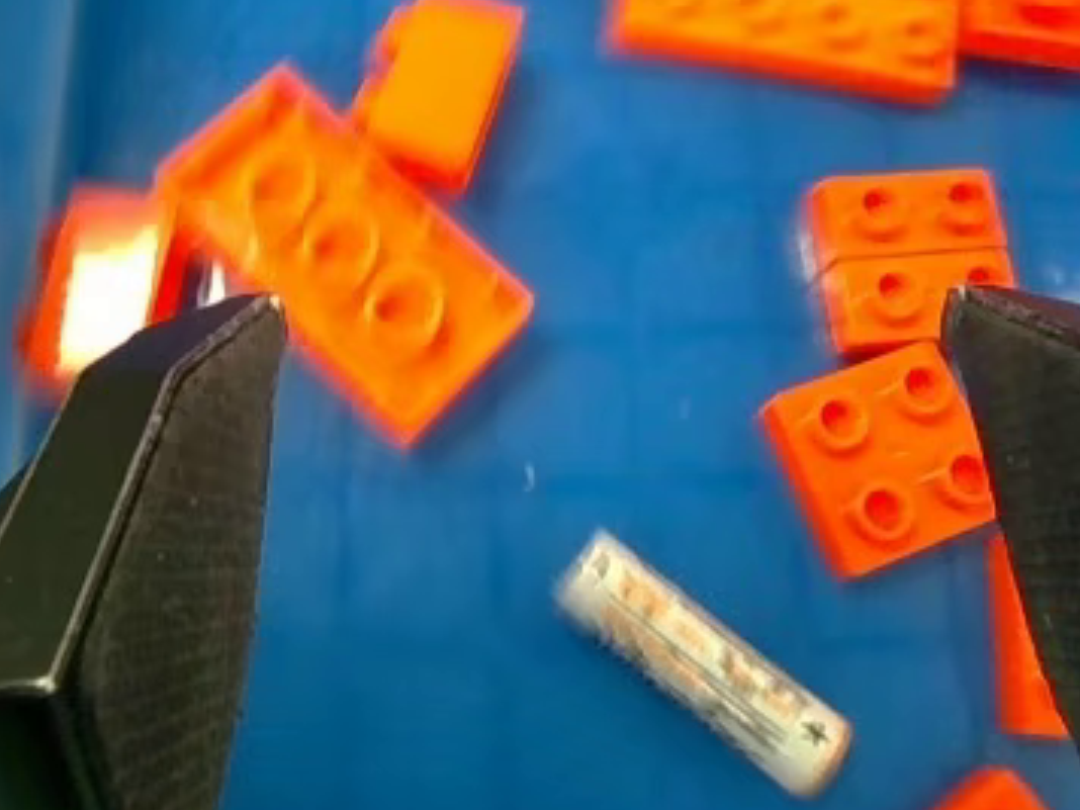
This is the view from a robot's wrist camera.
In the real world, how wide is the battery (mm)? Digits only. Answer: 12
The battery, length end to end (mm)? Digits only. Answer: 47
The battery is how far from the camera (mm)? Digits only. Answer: 174
